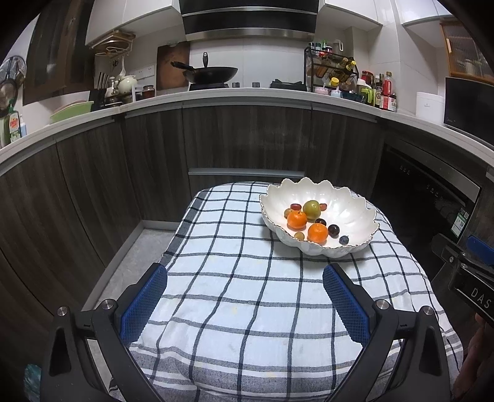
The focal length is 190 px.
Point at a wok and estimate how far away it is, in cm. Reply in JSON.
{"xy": [206, 74], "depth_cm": 80.8}
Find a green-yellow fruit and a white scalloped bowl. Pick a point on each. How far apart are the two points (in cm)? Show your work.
Green-yellow fruit: pixel (311, 208), depth ≈ 43.3 cm
White scalloped bowl: pixel (347, 211), depth ≈ 45.4 cm
Offset in the image plane ≈ 11.6 cm
Depth offset = 45.4 - 43.3 = 2.1 cm
Distance = √(offset in the image plane² + depth offset²) = √(11.6² + 2.1²) = 11.8 cm
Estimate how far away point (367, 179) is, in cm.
86.4
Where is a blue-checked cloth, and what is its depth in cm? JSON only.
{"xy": [244, 322], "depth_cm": 24.1}
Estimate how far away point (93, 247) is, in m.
0.667
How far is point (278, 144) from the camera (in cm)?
82.6
